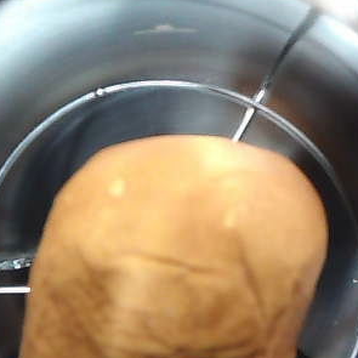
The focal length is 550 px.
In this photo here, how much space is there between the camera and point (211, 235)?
7.9 cm

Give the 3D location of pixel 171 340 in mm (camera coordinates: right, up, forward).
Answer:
(-1, -23, 77)

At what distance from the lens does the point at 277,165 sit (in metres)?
0.091

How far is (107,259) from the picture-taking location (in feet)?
0.263

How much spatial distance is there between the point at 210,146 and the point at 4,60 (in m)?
0.068

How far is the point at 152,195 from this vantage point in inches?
3.26

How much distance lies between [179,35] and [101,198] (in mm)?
59

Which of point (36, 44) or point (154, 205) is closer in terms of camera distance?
point (154, 205)

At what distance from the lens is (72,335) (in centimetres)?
8.1

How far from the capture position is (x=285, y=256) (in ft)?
0.271

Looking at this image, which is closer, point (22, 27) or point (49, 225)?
point (49, 225)

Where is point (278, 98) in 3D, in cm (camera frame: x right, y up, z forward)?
(2.4, 1.9, 13.7)

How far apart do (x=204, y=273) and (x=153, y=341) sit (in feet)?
0.040

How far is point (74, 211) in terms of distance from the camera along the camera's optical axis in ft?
0.285

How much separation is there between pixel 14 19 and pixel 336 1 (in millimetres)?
70

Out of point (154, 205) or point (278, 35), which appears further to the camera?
point (278, 35)

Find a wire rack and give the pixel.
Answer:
(134,84)

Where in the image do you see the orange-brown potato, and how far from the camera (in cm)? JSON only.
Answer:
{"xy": [166, 328], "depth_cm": 7.7}

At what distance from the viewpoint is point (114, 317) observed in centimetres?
7.8
